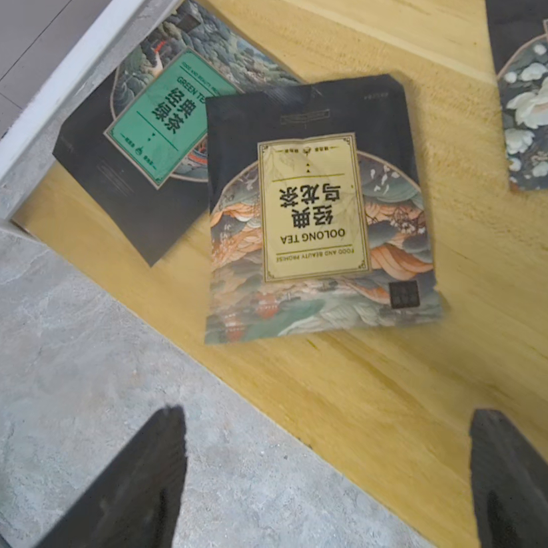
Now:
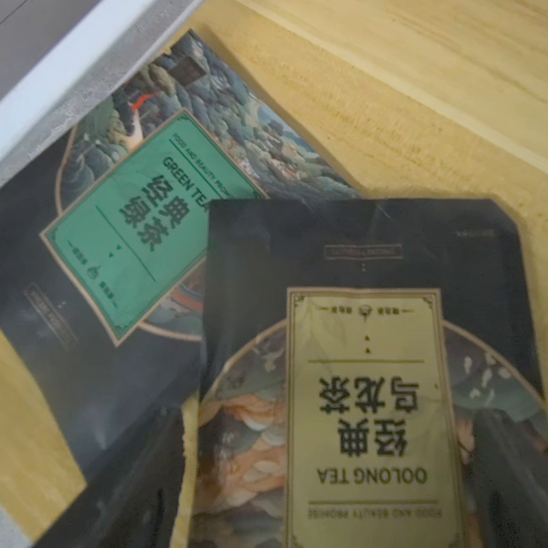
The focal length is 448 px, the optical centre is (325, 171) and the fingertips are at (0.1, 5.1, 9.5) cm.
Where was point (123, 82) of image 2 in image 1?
[146, 36]
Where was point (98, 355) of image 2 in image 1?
[146, 196]
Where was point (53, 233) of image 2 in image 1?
[112, 131]
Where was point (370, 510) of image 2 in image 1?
[312, 253]
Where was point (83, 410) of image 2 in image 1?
[140, 226]
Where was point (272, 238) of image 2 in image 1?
[246, 116]
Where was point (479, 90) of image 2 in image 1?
[385, 12]
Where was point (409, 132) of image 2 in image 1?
[338, 45]
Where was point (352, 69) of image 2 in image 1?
[299, 9]
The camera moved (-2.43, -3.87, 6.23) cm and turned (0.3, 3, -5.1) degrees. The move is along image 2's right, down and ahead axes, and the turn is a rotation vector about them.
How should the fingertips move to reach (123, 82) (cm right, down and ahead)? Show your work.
In image 1: (146, 36)
Lens distortion: small, but non-square pixels can throw off triangulation
Depth: about 13.6 cm
Right of the camera: about -6.1 cm
Down from the camera: about -2.5 cm
From the fingertips = (right, down, depth) - fingertips = (-6.1, -2.5, 13.6) - (0.1, 5.1, 9.5) = (-6.2, -7.6, 4.1) cm
Between the fingers? no
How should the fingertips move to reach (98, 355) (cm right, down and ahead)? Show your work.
In image 1: (146, 196)
Lens distortion: small
Without the rotation = (146, 196) rotated by (-0.3, -3, 5.1) degrees = (117, 182)
Parallax in y = 182 - 355 = -173 px
Pixels from centre = 182 - 171 = 11 px
Depth = (focal length * move down - pixels from centre * move ahead) / parallax = (448 * (-3.87) - 11 * 6.23) / (-173) = (-1733.76 - 68.53) / (-173) = -1802.29 / (-173) = 10.4 cm
Right of the camera: about -5.2 cm
Down from the camera: about 3.9 cm
From the fingertips = (right, down, depth) - fingertips = (-5.2, 3.9, 10.4) - (0.1, 5.1, 9.5) = (-5.3, -1.2, 0.9) cm
Between the fingers? no
